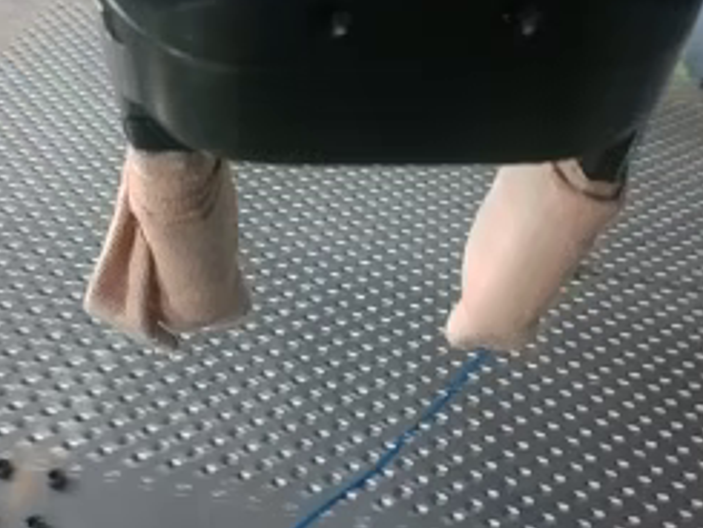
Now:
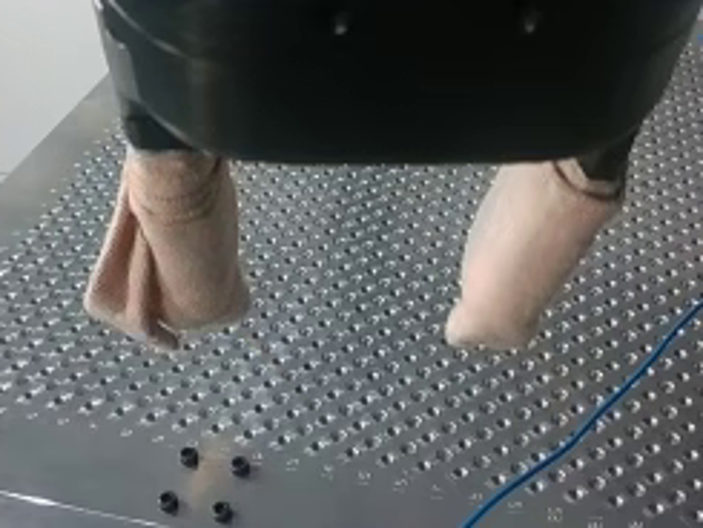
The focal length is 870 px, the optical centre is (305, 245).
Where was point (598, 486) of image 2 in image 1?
[403, 495]
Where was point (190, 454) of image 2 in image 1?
[4, 466]
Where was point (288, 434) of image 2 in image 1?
[109, 446]
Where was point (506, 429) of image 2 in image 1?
[323, 439]
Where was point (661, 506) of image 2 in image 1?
[459, 514]
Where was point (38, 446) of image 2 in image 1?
out of view
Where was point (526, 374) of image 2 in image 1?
[346, 386]
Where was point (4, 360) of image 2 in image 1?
out of view
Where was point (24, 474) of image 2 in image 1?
out of view
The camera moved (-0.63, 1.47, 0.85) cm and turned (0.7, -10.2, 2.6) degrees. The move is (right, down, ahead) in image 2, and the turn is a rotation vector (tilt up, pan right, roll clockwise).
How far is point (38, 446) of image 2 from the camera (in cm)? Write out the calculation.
Match in image 1: out of view, so can't triangulate
Depth ≈ 49.7 cm
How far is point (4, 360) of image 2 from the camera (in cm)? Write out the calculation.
Match in image 1: out of view, so can't triangulate
Depth ≈ 55.4 cm
